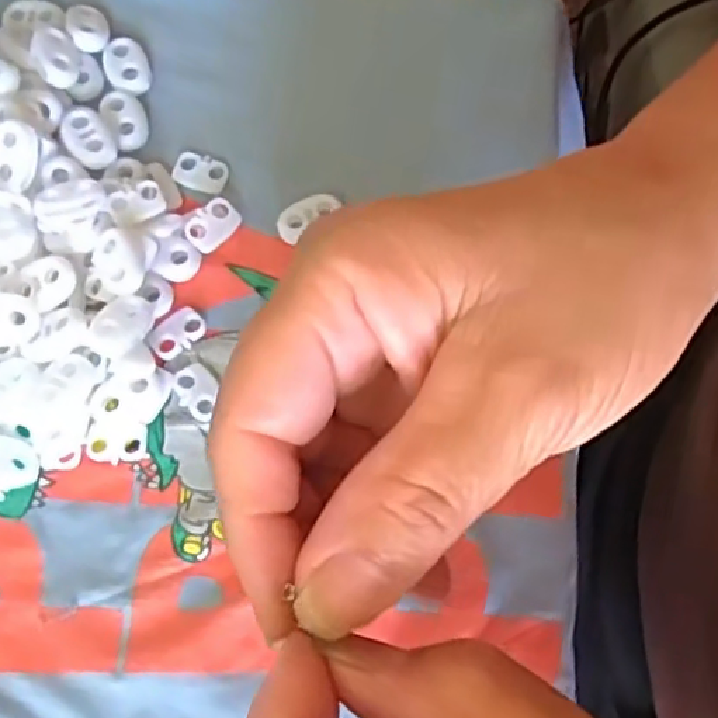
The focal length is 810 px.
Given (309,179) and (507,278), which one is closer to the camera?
(507,278)

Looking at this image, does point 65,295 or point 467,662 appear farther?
point 65,295

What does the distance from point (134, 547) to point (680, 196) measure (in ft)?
0.564

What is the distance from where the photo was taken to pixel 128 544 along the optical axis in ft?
0.773

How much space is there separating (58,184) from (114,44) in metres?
0.063

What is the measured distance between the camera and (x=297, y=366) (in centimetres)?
14.9

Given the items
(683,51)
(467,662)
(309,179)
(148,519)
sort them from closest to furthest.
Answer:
(467,662) → (148,519) → (309,179) → (683,51)

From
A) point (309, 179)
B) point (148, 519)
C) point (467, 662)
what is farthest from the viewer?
point (309, 179)

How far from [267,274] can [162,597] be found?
106 mm

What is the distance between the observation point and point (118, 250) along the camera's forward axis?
250 mm

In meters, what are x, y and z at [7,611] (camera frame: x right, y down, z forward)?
(-0.101, 0.073, 0.227)

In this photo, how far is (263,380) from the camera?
0.148 meters

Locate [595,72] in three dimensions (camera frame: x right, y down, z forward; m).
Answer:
(0.249, -0.302, 0.885)

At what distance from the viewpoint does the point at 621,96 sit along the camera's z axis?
1.996 feet

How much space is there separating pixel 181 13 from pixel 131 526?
0.185 meters

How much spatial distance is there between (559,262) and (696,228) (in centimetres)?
3.2

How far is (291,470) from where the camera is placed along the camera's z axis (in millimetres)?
152

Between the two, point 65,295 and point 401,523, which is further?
point 65,295

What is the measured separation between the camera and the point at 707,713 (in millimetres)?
256

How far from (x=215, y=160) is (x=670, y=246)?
169 mm

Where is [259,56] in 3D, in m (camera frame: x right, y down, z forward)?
(-0.036, -0.107, 0.293)

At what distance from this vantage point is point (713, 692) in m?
0.256

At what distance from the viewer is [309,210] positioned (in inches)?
10.52
